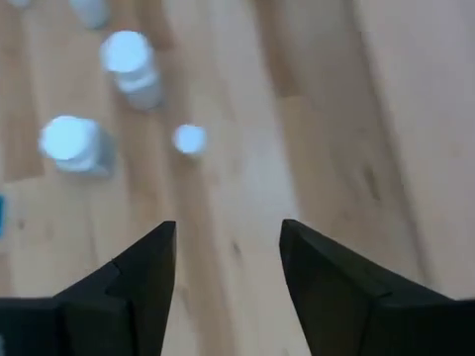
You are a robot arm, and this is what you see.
Input: For the pale round cap near (189, 136), the stationary target, which direction must the tiny white-capped bottle near (74, 142) be moved horizontally in the image?
1) left
2) right
Output: 2
Input: Is the gripper's fingertip position short of the tiny white-capped bottle near (74, 142) after moving 27 cm forward?
1) Yes
2) No
Output: 2
Input: Is the claw currently positioned left of the small white-capped bottle near (126, 48)?
1) Yes
2) No
Output: 2
Input: Assess: does a 30 cm forward motion of the gripper take the fingertips past the small white-capped bottle near (126, 48)?
1) No
2) Yes
Output: 2
